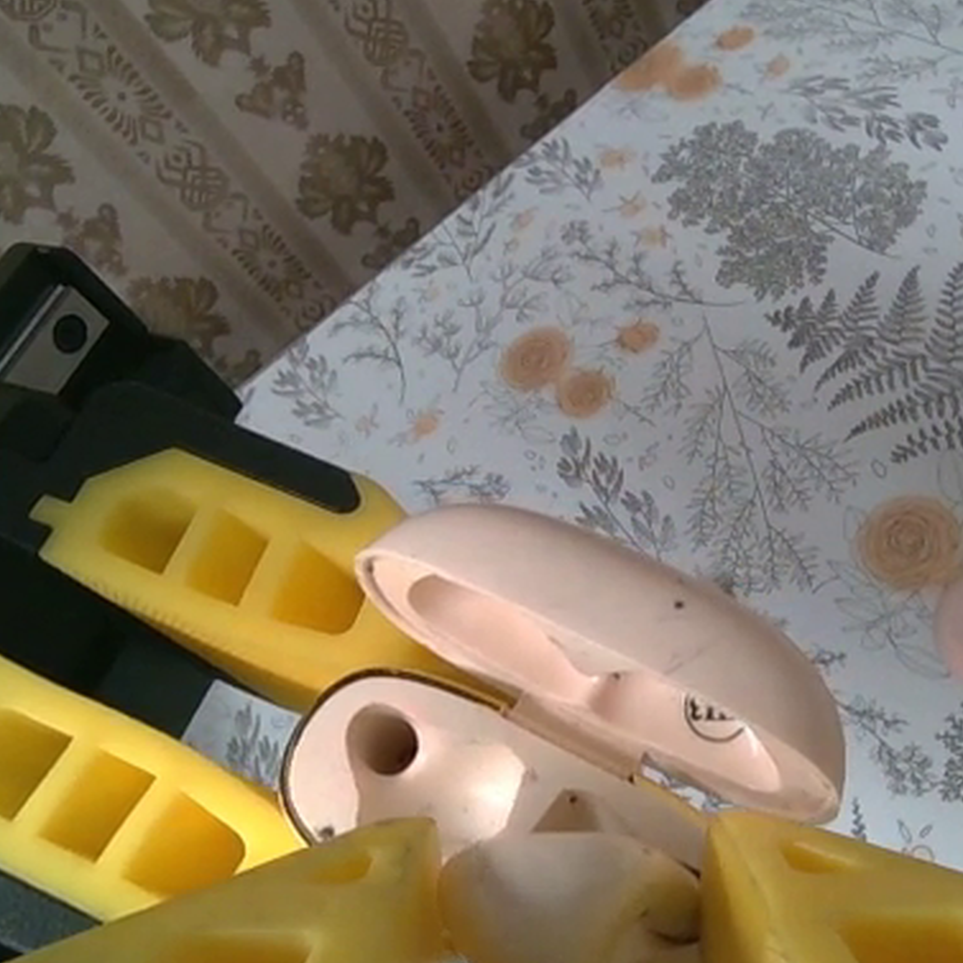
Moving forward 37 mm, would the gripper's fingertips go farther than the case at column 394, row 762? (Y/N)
Y
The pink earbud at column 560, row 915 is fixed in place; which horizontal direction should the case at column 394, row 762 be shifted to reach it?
right
